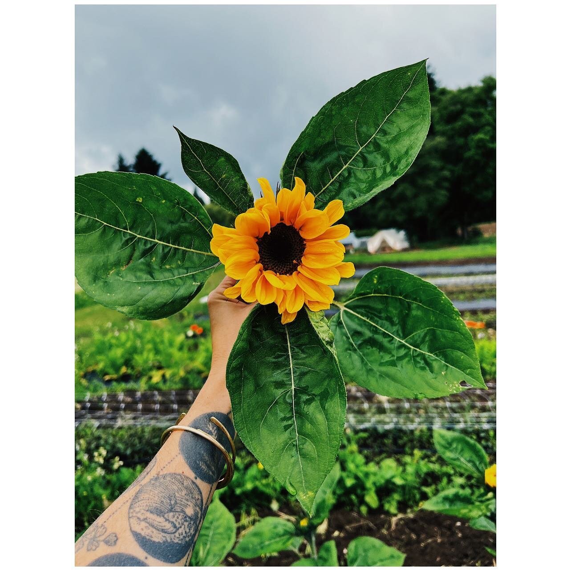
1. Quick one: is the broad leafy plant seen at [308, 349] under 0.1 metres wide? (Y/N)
N
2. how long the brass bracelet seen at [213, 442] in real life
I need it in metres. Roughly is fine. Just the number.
0.07
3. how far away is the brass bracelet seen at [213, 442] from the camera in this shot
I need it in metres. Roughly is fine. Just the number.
0.56
